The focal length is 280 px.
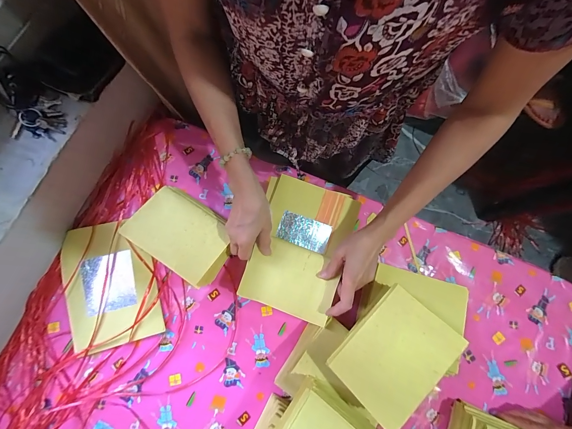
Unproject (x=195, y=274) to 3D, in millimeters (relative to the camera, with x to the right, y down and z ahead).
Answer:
(-149, 99, 459)

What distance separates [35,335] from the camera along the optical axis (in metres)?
0.51

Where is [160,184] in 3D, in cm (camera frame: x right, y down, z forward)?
(-26.7, -6.3, 59.1)

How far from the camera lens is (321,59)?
27.0cm

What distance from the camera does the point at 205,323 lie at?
53.6 cm

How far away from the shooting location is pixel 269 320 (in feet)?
1.77

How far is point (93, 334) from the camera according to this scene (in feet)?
1.70

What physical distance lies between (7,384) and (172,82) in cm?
63.6

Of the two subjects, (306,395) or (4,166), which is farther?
(4,166)

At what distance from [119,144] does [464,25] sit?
60.5 cm

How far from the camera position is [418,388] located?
0.38 m

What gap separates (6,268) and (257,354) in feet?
1.50

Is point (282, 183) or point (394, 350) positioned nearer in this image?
point (394, 350)

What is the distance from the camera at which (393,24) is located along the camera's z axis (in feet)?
0.71

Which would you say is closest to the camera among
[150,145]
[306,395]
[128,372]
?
[306,395]

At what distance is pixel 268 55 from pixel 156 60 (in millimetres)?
320

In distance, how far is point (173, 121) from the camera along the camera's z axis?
24.66 inches

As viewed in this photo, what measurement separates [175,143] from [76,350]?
44.1 cm

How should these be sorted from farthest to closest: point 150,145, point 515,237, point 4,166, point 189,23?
point 515,237 → point 150,145 → point 4,166 → point 189,23

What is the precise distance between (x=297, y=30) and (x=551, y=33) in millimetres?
206

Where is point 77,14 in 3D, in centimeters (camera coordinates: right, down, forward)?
(-33.3, -32.0, 44.3)

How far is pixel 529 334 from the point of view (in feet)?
1.76
